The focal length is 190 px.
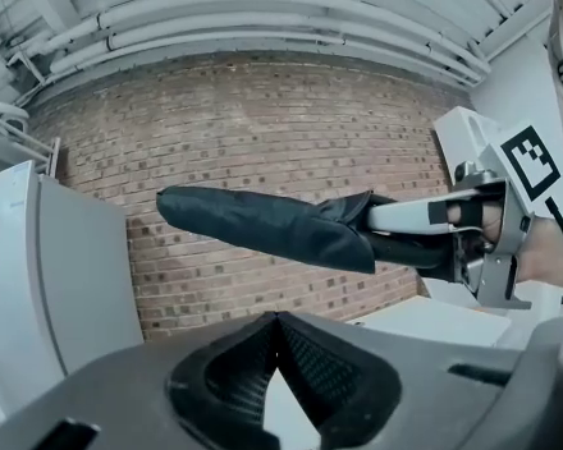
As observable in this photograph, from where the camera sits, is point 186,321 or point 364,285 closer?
point 186,321

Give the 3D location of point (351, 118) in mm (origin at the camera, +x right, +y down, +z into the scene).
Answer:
(464, -696, 1131)

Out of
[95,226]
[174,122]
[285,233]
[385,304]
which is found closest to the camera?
[285,233]

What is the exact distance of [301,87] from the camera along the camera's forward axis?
1084 mm

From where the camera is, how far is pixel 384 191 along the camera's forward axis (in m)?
1.12

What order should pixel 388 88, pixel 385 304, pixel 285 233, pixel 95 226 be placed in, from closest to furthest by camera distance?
1. pixel 285 233
2. pixel 95 226
3. pixel 385 304
4. pixel 388 88

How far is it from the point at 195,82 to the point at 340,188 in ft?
3.62

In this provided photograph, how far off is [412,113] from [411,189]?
2.287 ft

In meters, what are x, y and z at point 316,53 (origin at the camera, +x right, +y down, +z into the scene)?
(0.283, -1.297, 1.150)

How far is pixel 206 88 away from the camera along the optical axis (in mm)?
964

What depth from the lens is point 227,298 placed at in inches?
35.26

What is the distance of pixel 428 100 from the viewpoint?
1344 mm

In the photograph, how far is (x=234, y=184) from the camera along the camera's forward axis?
3.124ft

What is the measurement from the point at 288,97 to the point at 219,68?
501 mm

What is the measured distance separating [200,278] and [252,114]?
0.94m

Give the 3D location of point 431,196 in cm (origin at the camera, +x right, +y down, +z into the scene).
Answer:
(109.7, -20.0, 121.0)

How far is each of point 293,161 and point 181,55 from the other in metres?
1.11

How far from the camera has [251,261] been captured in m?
0.93

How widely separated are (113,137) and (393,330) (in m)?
1.81

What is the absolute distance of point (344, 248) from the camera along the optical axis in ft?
0.57

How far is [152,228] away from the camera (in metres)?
0.85

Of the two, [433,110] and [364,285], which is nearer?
[364,285]

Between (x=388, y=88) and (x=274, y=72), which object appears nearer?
(x=274, y=72)
